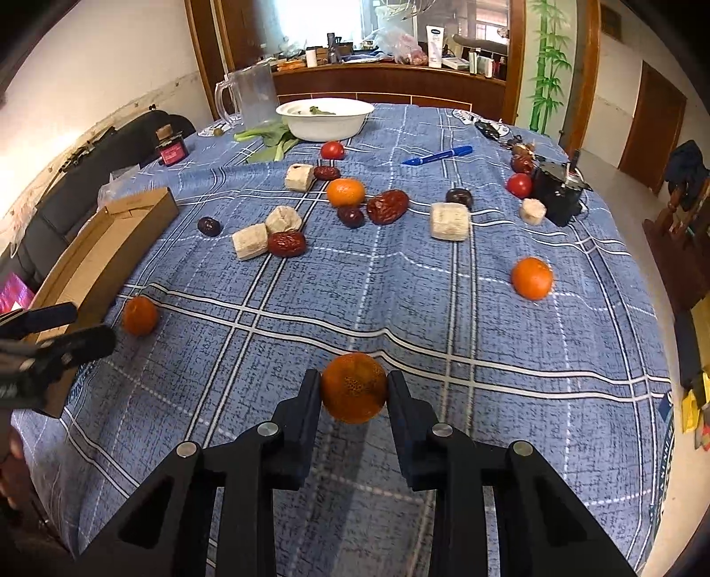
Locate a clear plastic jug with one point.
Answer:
(252, 95)

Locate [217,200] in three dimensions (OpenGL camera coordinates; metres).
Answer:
(-0.164, 0.130, -0.289)

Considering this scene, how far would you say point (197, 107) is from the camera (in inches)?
44.28

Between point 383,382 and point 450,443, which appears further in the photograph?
point 383,382

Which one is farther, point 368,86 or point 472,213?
point 368,86

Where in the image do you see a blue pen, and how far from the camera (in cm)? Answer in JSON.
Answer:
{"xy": [437, 155], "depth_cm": 31.0}

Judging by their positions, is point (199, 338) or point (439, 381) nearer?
point (439, 381)

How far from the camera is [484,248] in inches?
8.27

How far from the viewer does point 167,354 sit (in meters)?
0.17

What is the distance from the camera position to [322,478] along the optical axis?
121mm

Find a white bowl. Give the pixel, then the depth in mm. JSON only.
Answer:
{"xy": [325, 119], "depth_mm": 309}

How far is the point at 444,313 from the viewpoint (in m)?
0.18

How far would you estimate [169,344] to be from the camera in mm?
178

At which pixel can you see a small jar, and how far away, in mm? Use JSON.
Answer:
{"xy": [171, 148], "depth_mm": 398}

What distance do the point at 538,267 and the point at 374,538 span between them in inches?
7.90

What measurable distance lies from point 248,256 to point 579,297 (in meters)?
0.28

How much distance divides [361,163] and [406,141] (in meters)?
0.12

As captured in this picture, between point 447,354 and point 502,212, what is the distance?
17.4 cm

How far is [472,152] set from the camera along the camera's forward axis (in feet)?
1.06

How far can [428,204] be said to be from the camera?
24.9 cm

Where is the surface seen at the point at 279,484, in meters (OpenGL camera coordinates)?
(-0.020, -0.051, -0.064)
